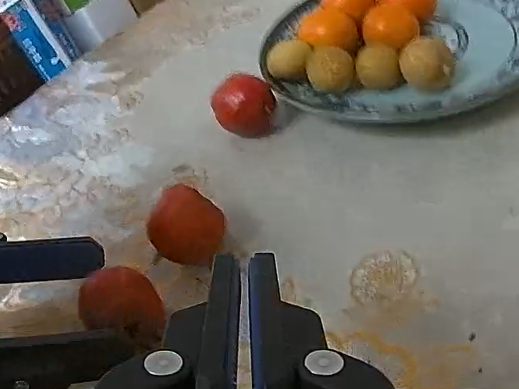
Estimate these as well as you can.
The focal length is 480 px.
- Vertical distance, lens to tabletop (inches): 5.7
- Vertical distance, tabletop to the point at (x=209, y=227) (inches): 0.7
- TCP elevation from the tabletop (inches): 1.7
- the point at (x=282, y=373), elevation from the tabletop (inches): 2.7
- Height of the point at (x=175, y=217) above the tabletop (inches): 1.0
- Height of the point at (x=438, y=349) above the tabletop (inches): 0.0
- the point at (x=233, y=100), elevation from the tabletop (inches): 1.0
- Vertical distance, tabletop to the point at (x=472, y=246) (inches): 0.0
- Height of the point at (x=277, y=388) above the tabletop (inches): 2.8
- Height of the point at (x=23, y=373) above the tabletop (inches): 1.8
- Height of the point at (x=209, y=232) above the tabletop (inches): 0.6
